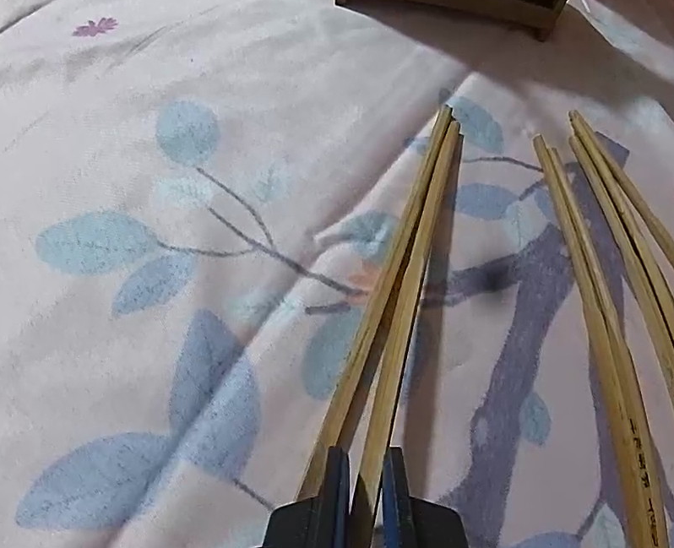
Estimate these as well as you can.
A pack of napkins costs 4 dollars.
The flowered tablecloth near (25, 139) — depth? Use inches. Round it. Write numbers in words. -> eight inches
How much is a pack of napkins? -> A pack of napkins costs 4 dollars.
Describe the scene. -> Several wooden sticks lie in groups on a pale pink cloth printed with leaves and branches. Dark gripper fingers reach in from the bottom edge, near one pair of sticks. Part of a dark brown object shows at the top.
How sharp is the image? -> Somewhat soft and grainy
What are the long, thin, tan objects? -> Wooden chopsticks
